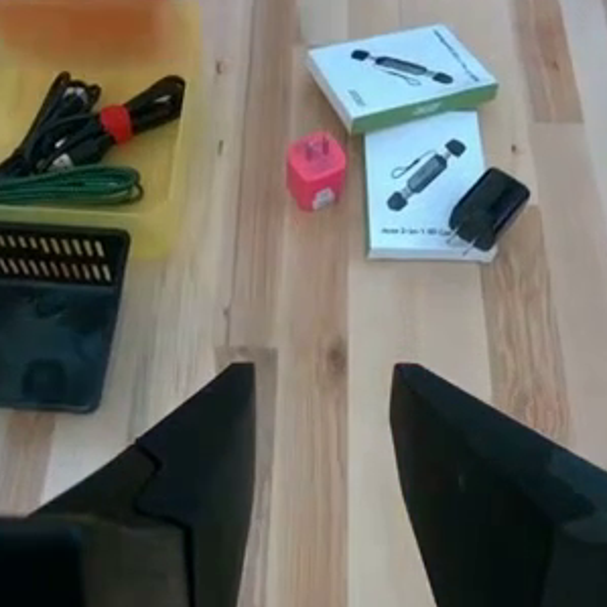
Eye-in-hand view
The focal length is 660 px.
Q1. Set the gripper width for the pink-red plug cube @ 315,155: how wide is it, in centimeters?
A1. ~3.7 centimeters

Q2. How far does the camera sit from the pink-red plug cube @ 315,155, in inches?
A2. ~17.1 inches

